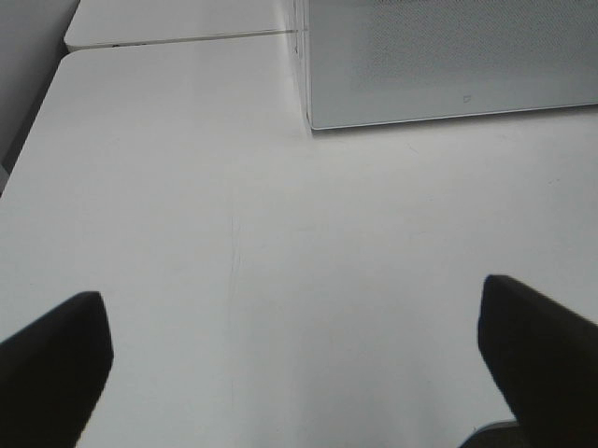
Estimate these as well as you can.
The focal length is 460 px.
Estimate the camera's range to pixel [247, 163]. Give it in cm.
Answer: 52.3cm
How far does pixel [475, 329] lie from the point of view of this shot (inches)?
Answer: 15.0in
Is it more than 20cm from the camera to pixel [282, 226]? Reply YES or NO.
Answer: YES
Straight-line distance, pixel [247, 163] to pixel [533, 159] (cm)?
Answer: 31.2cm
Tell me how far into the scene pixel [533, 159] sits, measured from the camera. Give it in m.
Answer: 0.499m
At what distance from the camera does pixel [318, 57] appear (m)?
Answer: 0.454m
